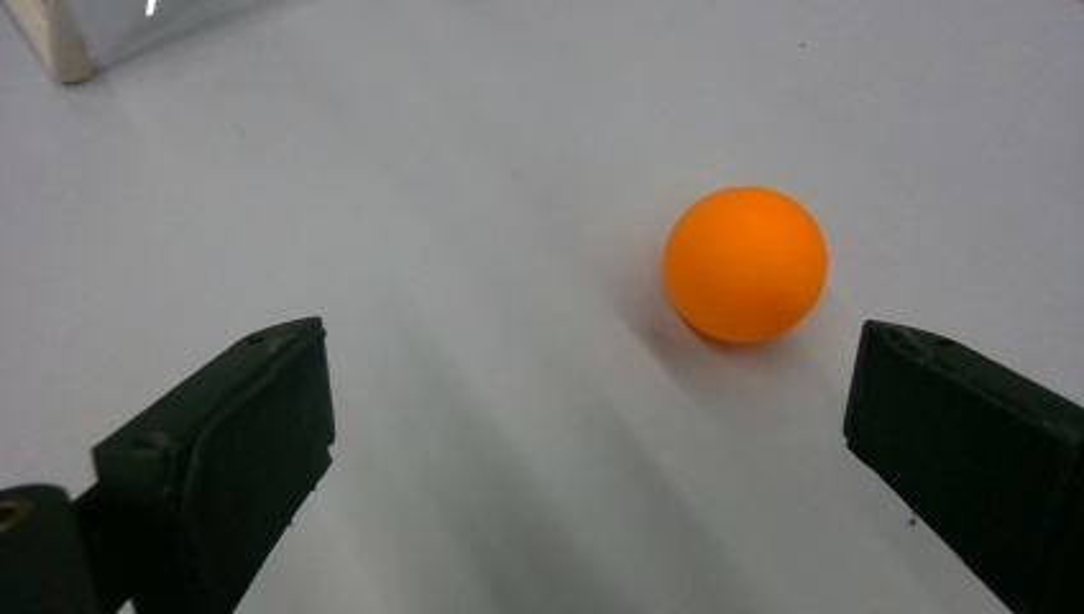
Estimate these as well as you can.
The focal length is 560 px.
The width across the orange ball at <747, 249> works out to 0.037 meters.
The z-distance from the camera to the orange ball at <747, 249> is 0.126 meters.
